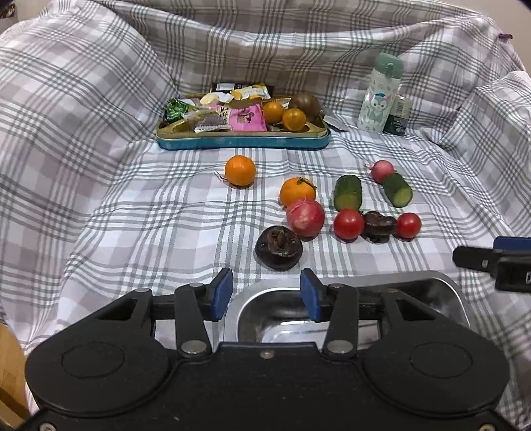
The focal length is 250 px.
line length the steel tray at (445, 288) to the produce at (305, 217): 18.0 cm
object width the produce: 4.0 cm
